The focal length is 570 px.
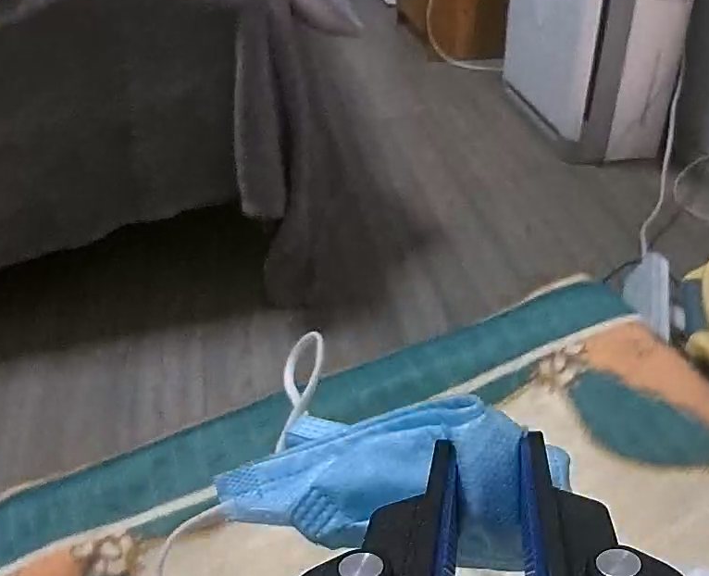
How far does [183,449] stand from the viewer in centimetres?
35.3

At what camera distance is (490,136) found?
1179mm

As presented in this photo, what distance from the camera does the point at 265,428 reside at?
1.189 feet

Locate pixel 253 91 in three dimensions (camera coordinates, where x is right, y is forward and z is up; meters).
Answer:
(-0.128, 0.640, 0.229)

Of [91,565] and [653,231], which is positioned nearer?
[91,565]

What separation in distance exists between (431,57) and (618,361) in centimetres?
141.5

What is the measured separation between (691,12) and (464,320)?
834 mm

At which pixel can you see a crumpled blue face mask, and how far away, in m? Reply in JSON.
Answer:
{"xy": [361, 473], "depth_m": 0.126}

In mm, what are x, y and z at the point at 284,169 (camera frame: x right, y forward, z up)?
(-92, 713, 150)

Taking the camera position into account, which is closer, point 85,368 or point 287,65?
point 287,65

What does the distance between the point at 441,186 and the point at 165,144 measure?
0.533m

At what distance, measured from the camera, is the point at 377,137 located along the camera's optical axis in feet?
3.941

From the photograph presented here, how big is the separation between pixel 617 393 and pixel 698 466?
0.078m

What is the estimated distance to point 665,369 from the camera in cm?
36.6

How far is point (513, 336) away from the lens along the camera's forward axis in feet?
1.306

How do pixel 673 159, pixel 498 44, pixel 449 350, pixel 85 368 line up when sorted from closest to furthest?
pixel 449 350 < pixel 85 368 < pixel 673 159 < pixel 498 44

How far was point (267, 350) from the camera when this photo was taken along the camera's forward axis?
751 millimetres

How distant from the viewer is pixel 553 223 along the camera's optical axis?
92.2 centimetres

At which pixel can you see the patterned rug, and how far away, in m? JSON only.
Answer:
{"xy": [631, 407], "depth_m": 0.345}
